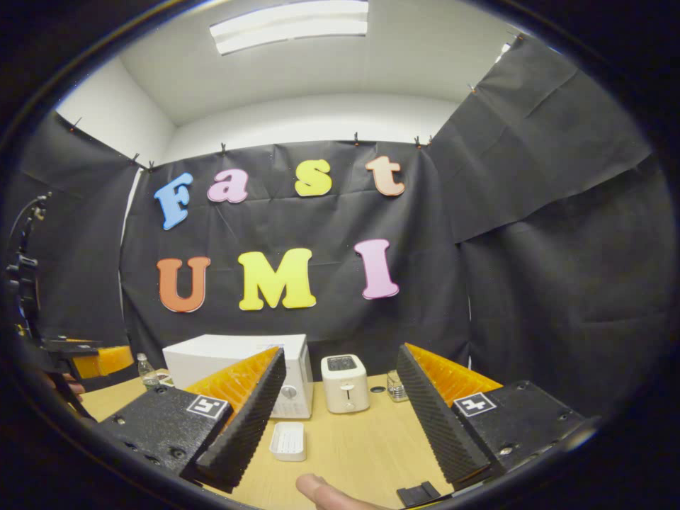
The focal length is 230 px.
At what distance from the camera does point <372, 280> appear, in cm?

Roughly 101.8 cm.

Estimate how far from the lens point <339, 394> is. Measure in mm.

Approximately 525 mm.

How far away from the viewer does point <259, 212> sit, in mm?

The depth is 1085 mm.

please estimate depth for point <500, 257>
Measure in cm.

Roughly 74.7 cm from the viewpoint.

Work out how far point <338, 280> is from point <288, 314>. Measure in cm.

Around 28.8 cm.

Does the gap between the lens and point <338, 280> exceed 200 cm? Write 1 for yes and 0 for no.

0

